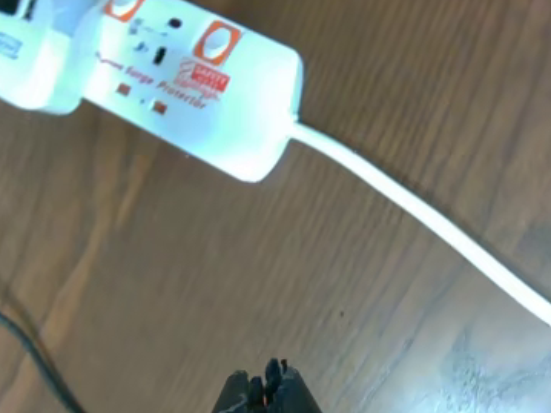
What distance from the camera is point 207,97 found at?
23.7cm

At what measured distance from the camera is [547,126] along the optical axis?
8.97 inches

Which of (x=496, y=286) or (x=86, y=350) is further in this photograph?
(x=86, y=350)

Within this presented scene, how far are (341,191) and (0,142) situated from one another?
0.676 ft

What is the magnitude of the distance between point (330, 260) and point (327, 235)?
12 mm

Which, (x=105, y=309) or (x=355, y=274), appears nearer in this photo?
(x=355, y=274)

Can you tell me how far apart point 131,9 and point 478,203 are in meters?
0.191

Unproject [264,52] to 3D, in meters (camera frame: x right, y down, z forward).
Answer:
(-0.005, -0.071, 0.235)

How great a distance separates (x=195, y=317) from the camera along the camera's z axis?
0.266 meters

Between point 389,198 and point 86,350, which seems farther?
point 86,350

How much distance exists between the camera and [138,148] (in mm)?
274

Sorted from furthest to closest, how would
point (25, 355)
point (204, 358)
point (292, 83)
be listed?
1. point (25, 355)
2. point (204, 358)
3. point (292, 83)

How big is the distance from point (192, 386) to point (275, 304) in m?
0.067

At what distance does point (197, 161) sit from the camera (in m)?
0.266

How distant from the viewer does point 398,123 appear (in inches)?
9.56

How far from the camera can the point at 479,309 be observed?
0.769 feet

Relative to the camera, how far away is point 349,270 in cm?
24.8

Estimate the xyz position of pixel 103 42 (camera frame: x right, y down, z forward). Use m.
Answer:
(-0.087, -0.082, 0.250)

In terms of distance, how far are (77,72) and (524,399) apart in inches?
10.29

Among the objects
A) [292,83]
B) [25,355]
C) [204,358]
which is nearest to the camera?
[292,83]

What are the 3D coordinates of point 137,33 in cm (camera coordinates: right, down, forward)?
(-6.8, -8.5, 24.6)

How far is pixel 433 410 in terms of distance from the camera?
0.784 ft

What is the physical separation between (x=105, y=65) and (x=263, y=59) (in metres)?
0.082
